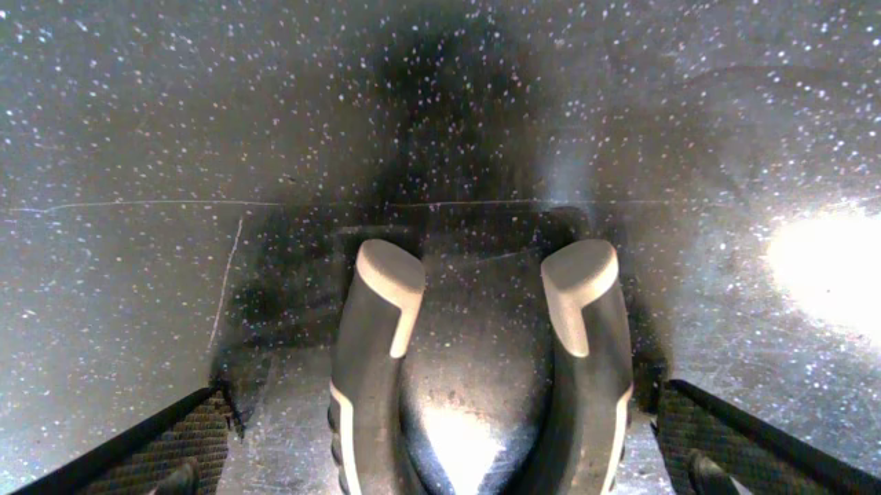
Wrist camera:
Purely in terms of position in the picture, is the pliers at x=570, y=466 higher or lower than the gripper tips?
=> lower
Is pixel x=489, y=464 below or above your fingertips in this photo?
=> below
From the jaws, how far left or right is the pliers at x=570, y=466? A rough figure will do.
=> right 3 centimeters
